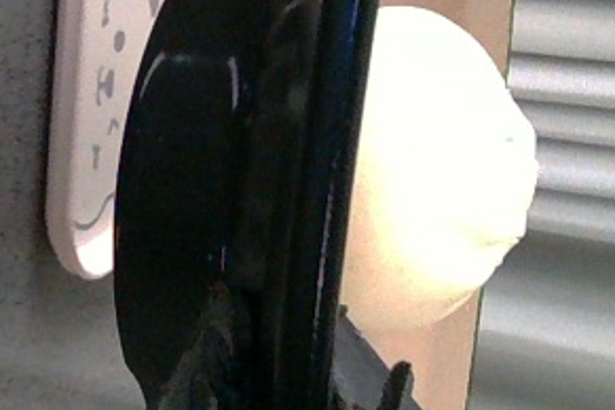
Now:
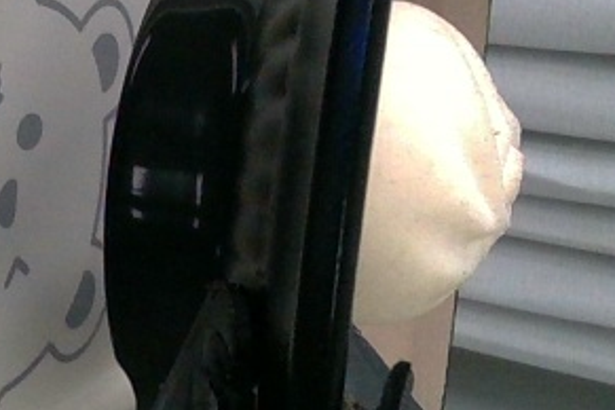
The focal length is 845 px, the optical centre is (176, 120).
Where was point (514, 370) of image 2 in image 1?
hidden
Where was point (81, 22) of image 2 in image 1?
out of view
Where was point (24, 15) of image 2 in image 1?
out of view
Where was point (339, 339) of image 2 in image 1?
on the gripper
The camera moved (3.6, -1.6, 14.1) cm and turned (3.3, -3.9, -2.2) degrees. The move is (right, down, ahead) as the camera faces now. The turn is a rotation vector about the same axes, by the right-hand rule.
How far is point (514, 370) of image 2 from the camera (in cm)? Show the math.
Same point in image 1: hidden, so can't triangulate
Depth by eye ≈ 42.9 cm
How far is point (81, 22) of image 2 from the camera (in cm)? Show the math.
Same point in image 1: out of view, so can't triangulate
Depth by eye ≈ 21.5 cm
